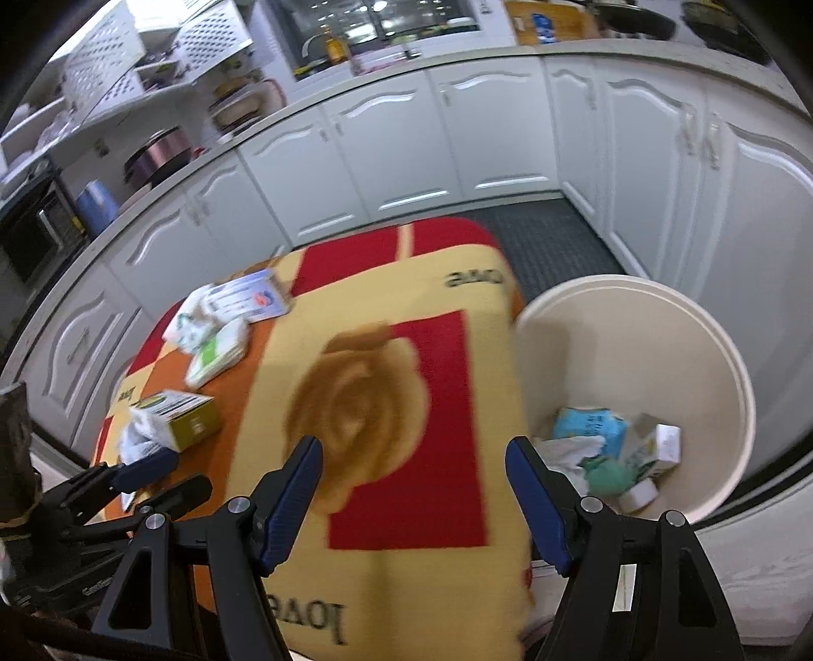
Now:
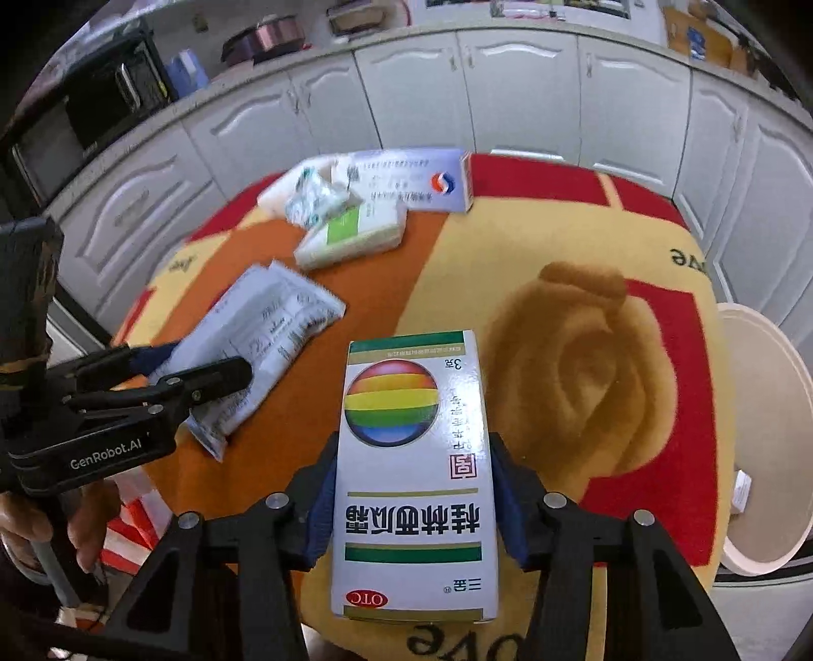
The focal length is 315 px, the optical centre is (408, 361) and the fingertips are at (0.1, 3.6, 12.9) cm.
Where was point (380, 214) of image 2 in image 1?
[227, 338]
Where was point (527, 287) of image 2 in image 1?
[315, 362]
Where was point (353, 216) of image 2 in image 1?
[214, 343]
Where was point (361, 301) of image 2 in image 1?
[225, 404]
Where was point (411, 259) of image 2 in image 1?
[251, 365]
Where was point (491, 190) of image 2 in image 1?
[306, 286]
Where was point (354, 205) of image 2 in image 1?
[220, 329]
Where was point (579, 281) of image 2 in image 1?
[350, 345]
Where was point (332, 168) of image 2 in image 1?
[201, 303]
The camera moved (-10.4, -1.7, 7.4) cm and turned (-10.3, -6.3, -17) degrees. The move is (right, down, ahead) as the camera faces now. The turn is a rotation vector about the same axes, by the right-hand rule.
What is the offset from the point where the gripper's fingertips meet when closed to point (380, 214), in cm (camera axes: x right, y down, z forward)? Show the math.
In image 1: (227, 338)
Lens distortion: too large to triangulate
Estimated depth ≈ 19.8 cm
Right of the camera ≈ -1.9 cm
Down from the camera ≈ -10.1 cm
From the fingertips = (right, down, depth) - fingertips = (-1.9, -10.1, 19.8) - (0.1, 3.6, 12.9) = (-2.0, -13.7, 6.9) cm
Between the fingers? no
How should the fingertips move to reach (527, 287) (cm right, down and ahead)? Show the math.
In image 1: (315, 362)
Lens distortion: too large to triangulate
Estimated depth ≈ 16.4 cm
Right of the camera ≈ 6.7 cm
Down from the camera ≈ -4.2 cm
From the fingertips = (right, down, depth) - fingertips = (6.7, -4.2, 16.4) - (0.1, 3.6, 12.9) = (6.6, -7.8, 3.5) cm
Between the fingers? no
